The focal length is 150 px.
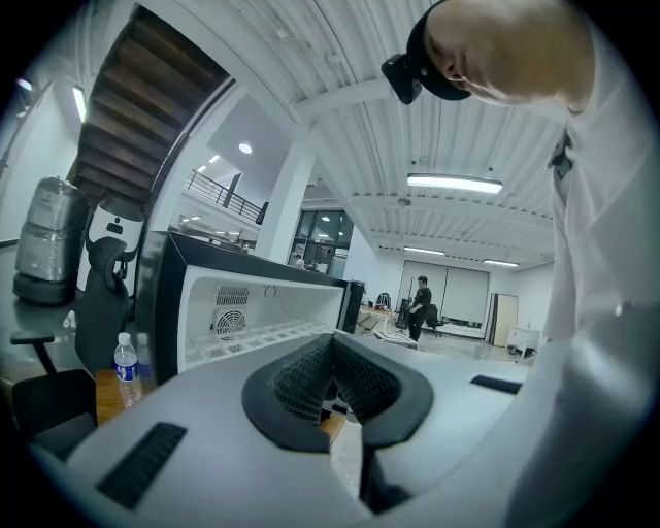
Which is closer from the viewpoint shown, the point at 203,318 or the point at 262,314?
the point at 203,318

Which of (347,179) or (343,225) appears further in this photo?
(343,225)

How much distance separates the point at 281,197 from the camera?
1.339 metres

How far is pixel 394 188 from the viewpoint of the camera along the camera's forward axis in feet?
7.736

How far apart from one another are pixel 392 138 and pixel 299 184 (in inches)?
47.24

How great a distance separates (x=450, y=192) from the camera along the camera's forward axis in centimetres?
198.7

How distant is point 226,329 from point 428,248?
465.6 cm

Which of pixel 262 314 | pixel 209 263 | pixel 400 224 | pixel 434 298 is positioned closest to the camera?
pixel 209 263

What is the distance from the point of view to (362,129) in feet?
4.684

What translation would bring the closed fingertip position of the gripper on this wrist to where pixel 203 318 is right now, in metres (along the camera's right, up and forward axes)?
(-0.282, -0.068, 0.161)

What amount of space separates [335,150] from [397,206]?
1427 mm

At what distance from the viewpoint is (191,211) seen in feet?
10.896

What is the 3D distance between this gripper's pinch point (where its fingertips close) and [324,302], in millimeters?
334

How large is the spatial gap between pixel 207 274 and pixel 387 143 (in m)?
2.158

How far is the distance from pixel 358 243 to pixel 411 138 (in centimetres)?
339.0

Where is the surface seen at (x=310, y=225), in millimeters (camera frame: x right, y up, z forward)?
(-677, 1236, 5134)

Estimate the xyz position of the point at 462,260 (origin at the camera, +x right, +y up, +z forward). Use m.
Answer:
(4.097, 0.049, 4.023)

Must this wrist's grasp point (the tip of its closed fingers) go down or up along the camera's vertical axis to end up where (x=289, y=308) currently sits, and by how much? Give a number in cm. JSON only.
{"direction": "down", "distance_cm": 9.8}

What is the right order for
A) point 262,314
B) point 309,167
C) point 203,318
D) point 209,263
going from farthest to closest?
point 309,167 → point 262,314 → point 203,318 → point 209,263

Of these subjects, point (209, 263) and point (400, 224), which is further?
point (400, 224)

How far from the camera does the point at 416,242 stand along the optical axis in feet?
12.863

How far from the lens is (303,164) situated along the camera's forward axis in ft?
4.694

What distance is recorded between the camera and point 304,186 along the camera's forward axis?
4.920 ft

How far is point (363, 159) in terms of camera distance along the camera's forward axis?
190.8cm

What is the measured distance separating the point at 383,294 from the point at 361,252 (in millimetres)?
1499

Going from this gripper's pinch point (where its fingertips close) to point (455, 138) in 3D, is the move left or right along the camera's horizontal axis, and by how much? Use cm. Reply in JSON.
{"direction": "right", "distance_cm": 131.7}

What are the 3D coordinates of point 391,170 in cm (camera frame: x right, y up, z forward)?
(86.8, 131.8, 197.9)
